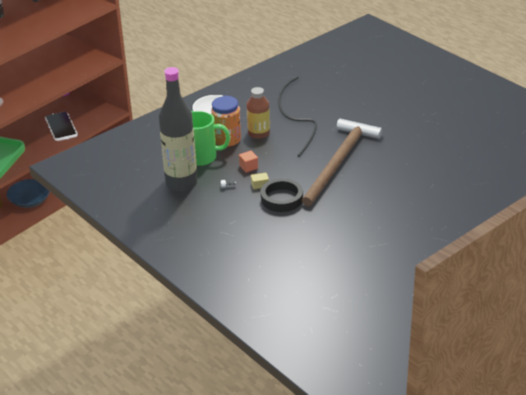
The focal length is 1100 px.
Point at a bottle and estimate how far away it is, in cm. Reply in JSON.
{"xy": [177, 137], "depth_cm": 246.9}
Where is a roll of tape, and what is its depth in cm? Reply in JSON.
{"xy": [281, 204], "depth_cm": 247.2}
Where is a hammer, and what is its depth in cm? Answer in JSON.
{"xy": [340, 155], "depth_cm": 261.8}
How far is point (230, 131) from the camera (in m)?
2.670
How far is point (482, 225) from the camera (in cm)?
166.7
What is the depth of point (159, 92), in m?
4.192
